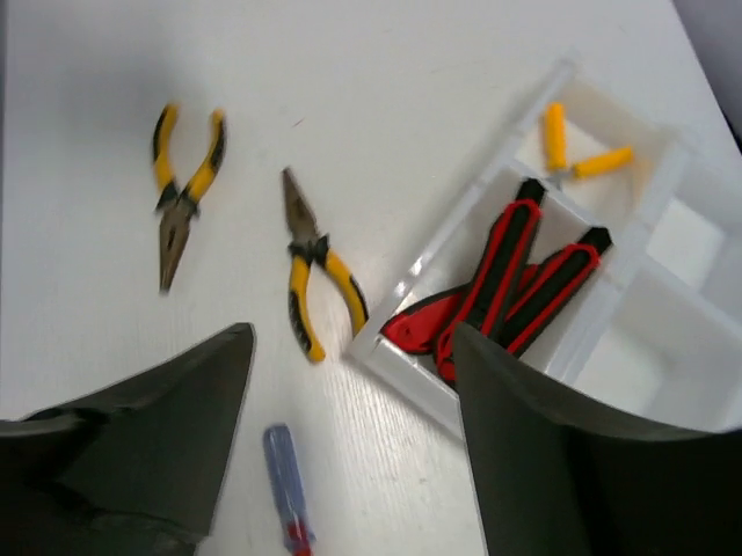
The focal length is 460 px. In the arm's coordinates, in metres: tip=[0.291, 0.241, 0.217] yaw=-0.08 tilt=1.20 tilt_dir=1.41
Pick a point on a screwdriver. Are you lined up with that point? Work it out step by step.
Screwdriver: pixel (284, 475)
Spot straight below the gripper: (309, 386)
Gap right in the picture ≈ -0.015 m
Gap up in the picture ≈ -0.061 m
Picture right, in the arm's axes = (cos(yaw), sin(yaw)) = (cos(-0.08), sin(-0.08)) = (0.997, -0.080)
Picture up, in the arm's axes = (-sin(yaw), cos(yaw)) = (0.080, 0.997)
Move = gap right * picture right + gap up * picture up = -0.015 * (0.997, -0.080) + (-0.061) * (0.080, 0.997) = (-0.020, -0.060) m
Target = tip + move = (0.291, 0.241) + (-0.020, -0.060) = (0.271, 0.181) m
Distance to move = sqrt((-0.020)^2 + (-0.060)^2) = 0.063 m
Lined up (within 0.02 m)? 0.063 >= 0.02, so no
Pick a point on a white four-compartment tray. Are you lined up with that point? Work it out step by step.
White four-compartment tray: pixel (647, 338)
Spot straight below the gripper: (309, 386)
Gap right in the picture ≈ 0.279 m
Gap up in the picture ≈ 0.042 m
Picture right, in the arm's axes = (cos(yaw), sin(yaw)) = (cos(-0.08), sin(-0.08)) = (0.997, -0.080)
Picture up, in the arm's axes = (-sin(yaw), cos(yaw)) = (0.080, 0.997)
Move = gap right * picture right + gap up * picture up = 0.279 * (0.997, -0.080) + 0.042 * (0.080, 0.997) = (0.282, 0.020) m
Target = tip + move = (0.291, 0.241) + (0.282, 0.020) = (0.573, 0.261) m
Distance to move = sqrt(0.282^2 + 0.020^2) = 0.283 m
Lined up (within 0.02 m)? 0.283 >= 0.02, so no
